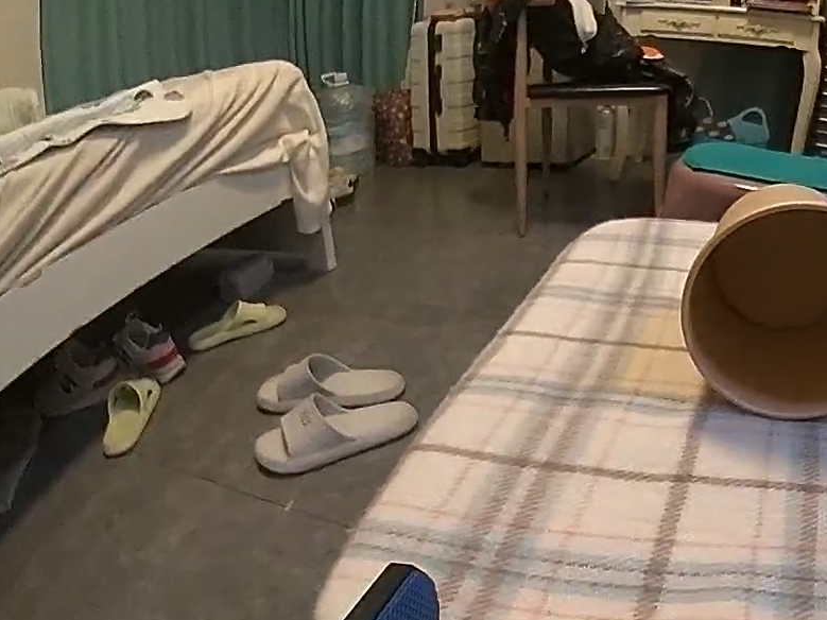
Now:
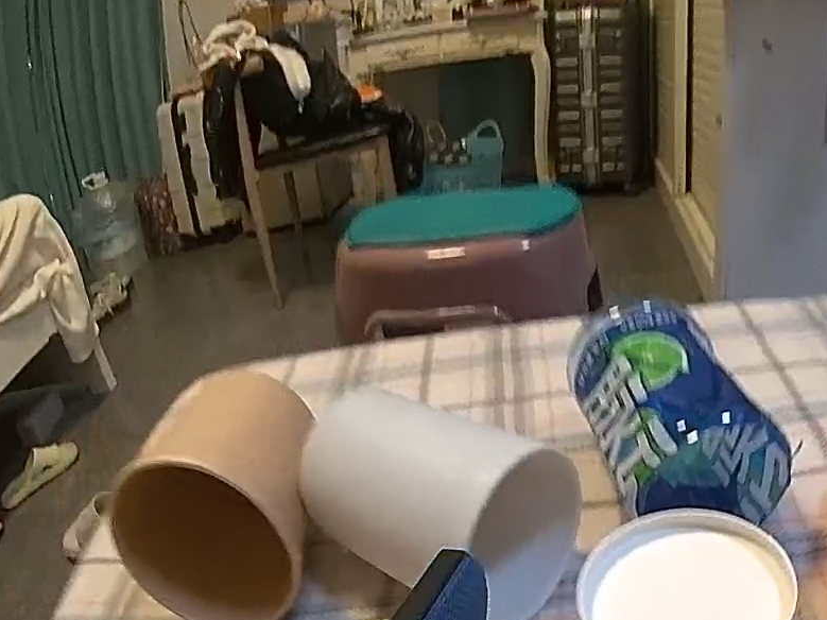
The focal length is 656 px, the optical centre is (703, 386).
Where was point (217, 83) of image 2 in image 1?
[500, 7]
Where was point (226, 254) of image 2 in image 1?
[458, 177]
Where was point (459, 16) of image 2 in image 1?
[738, 2]
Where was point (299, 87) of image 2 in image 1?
[585, 29]
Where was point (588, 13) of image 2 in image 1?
out of view
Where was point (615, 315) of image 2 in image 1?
out of view
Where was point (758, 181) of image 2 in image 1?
out of view
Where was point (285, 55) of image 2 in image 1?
out of view
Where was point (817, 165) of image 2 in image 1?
out of view
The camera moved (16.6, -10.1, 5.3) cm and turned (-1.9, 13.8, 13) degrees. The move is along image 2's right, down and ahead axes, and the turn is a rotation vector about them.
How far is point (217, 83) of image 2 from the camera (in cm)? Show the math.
Same point in image 1: (500, 7)
Lens distortion: too large to triangulate
Depth by eye ≈ 125.1 cm
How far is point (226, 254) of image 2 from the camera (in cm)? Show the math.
Same point in image 1: (458, 177)
Lens distortion: too large to triangulate
Depth by eye ≈ 201.5 cm
